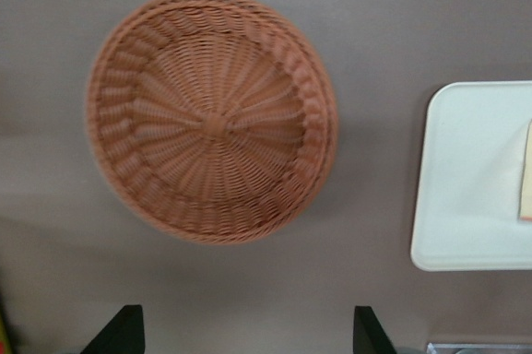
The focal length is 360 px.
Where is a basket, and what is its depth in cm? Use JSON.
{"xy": [213, 113], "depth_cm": 44.3}
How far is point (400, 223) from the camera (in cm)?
50.9
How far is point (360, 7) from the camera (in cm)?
41.3
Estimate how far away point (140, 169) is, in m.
0.467
